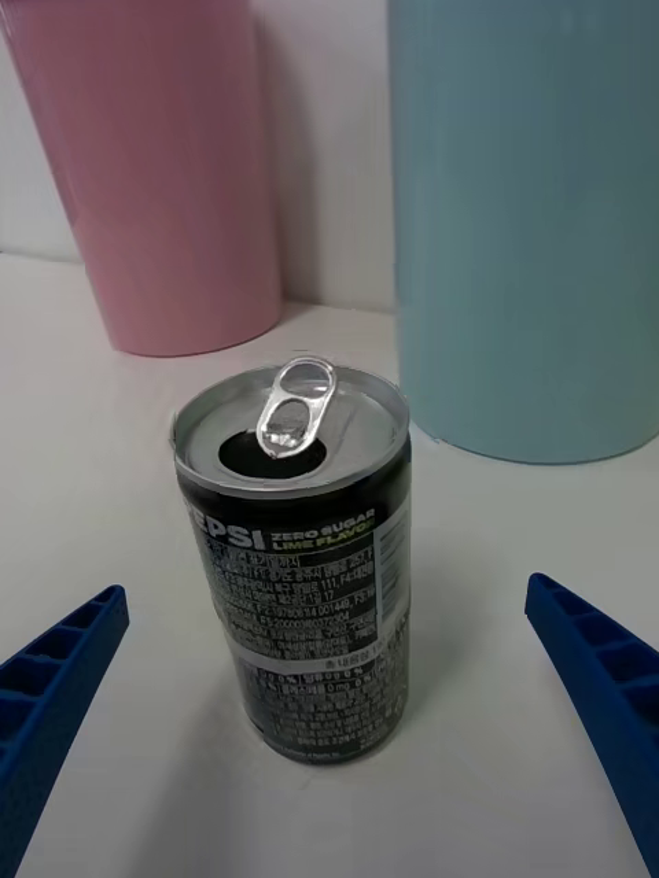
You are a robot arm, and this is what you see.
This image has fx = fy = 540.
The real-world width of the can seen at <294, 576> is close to 48 mm.
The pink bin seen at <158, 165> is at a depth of 337 mm.
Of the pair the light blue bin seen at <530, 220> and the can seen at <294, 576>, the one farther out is the light blue bin.
